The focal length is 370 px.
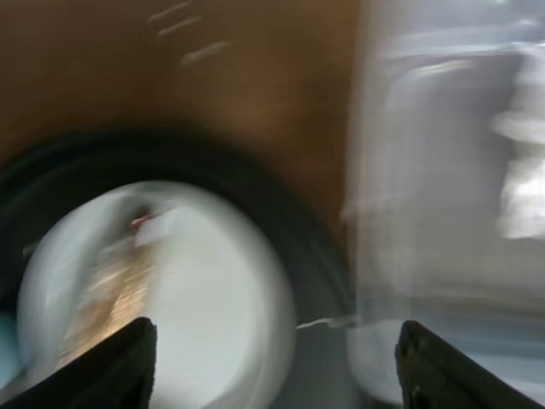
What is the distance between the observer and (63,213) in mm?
287

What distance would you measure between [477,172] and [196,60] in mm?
207

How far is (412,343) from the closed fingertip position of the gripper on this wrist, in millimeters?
34

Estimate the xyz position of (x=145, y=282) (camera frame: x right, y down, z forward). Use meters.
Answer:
(-0.094, 0.058, 0.273)

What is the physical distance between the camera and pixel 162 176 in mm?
271

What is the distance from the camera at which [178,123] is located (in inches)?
10.71

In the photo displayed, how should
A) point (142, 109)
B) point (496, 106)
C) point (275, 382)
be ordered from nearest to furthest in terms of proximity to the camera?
point (496, 106)
point (275, 382)
point (142, 109)

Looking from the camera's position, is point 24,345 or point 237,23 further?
point 24,345

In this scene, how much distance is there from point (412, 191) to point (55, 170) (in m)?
0.266

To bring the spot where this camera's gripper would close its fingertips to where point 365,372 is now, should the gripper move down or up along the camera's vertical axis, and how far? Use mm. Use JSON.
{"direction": "down", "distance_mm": 78}

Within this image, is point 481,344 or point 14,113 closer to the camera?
point 481,344

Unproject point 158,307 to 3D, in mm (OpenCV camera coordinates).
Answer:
(-84, 76, 272)

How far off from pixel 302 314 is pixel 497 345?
0.411ft

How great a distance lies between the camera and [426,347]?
0.077 m

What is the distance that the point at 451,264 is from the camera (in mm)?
236

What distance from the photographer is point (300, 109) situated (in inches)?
10.08

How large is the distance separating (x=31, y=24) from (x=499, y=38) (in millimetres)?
345

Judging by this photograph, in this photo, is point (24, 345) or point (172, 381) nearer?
point (172, 381)

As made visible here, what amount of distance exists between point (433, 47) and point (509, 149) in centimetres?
8.0

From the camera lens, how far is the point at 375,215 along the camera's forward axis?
0.800 ft

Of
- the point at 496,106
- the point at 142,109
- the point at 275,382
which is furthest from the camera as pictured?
the point at 142,109

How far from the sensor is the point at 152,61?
0.275 meters

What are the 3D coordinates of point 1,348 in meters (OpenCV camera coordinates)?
(-0.210, 0.111, 0.284)

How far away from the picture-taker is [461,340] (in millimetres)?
235

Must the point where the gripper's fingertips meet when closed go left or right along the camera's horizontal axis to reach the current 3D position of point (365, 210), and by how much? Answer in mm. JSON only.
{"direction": "right", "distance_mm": 62}

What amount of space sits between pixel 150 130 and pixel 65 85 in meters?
0.083

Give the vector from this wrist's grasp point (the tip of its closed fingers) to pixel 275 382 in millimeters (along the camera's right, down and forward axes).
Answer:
(2, 88, 158)
